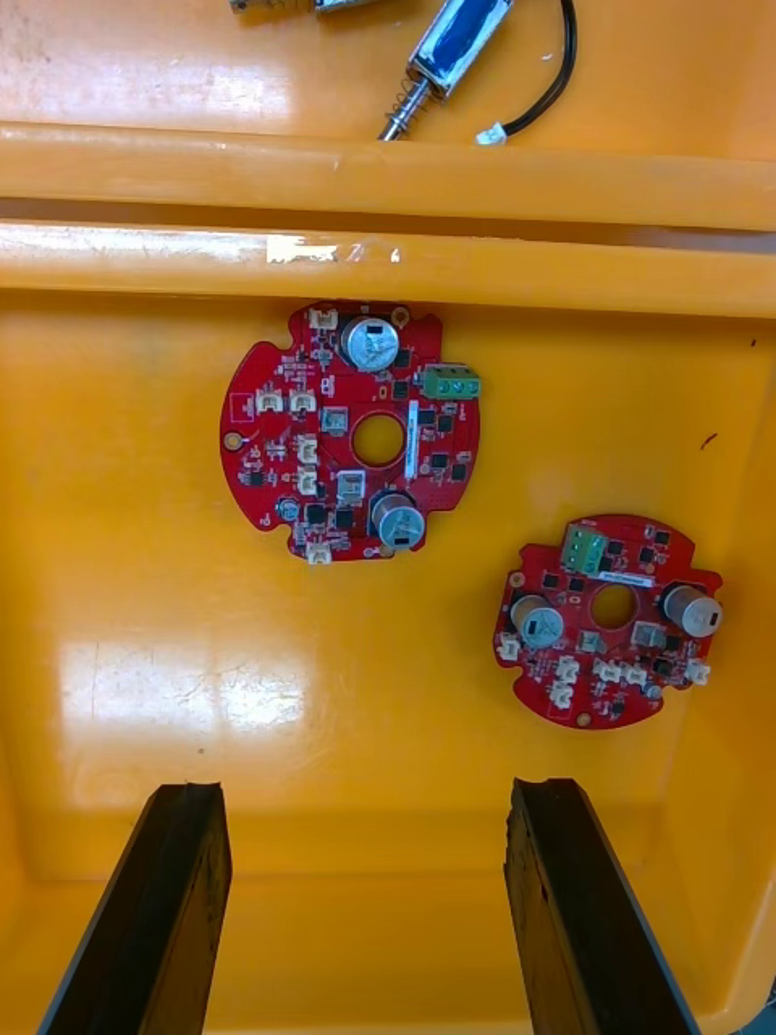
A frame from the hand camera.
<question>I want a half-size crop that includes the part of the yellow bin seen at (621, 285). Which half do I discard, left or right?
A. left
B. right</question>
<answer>A</answer>
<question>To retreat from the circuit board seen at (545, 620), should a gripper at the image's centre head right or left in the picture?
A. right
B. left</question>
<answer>B</answer>
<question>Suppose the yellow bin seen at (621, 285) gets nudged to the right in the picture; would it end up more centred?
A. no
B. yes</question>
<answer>A</answer>
